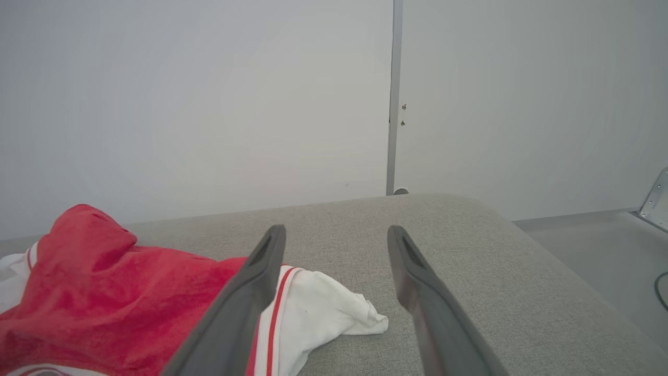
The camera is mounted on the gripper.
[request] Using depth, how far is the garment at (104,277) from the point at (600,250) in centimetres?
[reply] 121.3
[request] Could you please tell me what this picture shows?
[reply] A gripper's two dark fingers reach over a grey padded surface where a red and white garment lies crumpled, with pale panels behind it.
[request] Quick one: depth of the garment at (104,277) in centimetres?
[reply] 21.9
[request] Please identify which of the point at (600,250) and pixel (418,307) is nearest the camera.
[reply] pixel (418,307)
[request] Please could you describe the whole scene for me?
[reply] A red garment with white, red-striped trim lies bunched up on the left side of a grey fabric-covered surface. Two dark gripper fingers extend into view from the bottom edge. Plain pale panels with a vertical metal strip between them stand in the background, and a smooth grey surface is visible to the right.
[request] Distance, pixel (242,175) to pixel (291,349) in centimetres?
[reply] 44.5
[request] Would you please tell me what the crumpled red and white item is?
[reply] A piece of clothing
